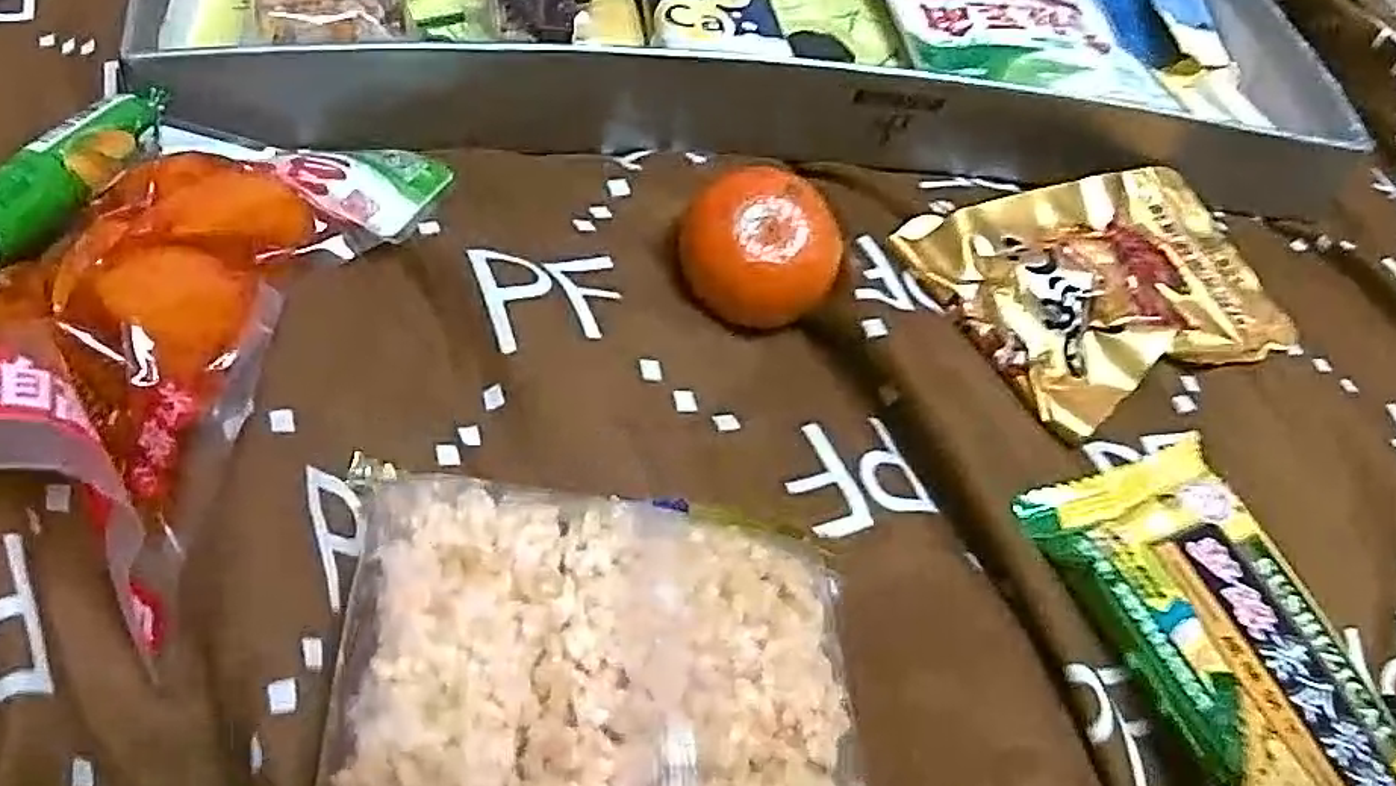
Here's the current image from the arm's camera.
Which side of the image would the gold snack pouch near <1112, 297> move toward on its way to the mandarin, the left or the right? left
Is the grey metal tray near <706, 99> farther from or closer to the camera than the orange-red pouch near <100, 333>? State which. farther
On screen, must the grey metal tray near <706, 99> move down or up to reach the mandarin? down
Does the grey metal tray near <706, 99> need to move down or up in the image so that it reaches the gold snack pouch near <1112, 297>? down
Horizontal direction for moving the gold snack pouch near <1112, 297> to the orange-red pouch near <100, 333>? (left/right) left
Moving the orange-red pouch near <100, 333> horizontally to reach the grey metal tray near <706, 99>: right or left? right
